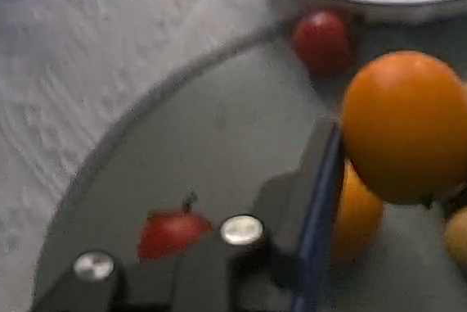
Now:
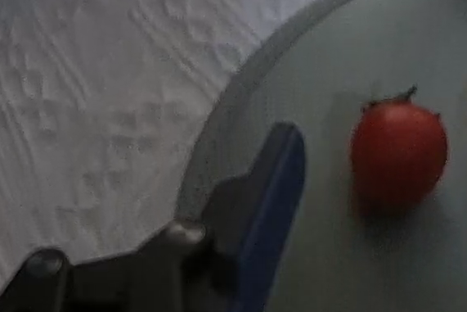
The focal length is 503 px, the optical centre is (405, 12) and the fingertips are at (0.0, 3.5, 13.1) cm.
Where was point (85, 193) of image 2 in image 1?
out of view
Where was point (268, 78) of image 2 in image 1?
[101, 176]
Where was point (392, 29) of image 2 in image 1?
[208, 120]
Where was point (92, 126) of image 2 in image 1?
out of view
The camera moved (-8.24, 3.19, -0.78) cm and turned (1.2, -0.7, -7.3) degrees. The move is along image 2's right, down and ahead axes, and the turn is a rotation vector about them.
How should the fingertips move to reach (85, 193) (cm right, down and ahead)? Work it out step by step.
In image 1: out of view, so can't triangulate
Depth ≈ 13.1 cm
Right of the camera ≈ -10.4 cm
Down from the camera ≈ 5.9 cm
Offset = (right, down, depth) - fingertips = (-10.4, 5.9, 13.1) - (0.0, 3.5, 13.1) = (-10.4, 2.4, 0.0) cm
Would the fingertips close on that exact spot? no
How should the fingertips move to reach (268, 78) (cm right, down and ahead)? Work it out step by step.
In image 1: (101, 176)
Lens distortion: too large to triangulate
Depth ≈ 17.8 cm
Right of the camera ≈ -5.0 cm
Down from the camera ≈ 2.4 cm
Offset = (right, down, depth) - fingertips = (-5.0, 2.4, 17.8) - (0.0, 3.5, 13.1) = (-5.0, -1.1, 4.7) cm
Would the fingertips close on that exact spot? no
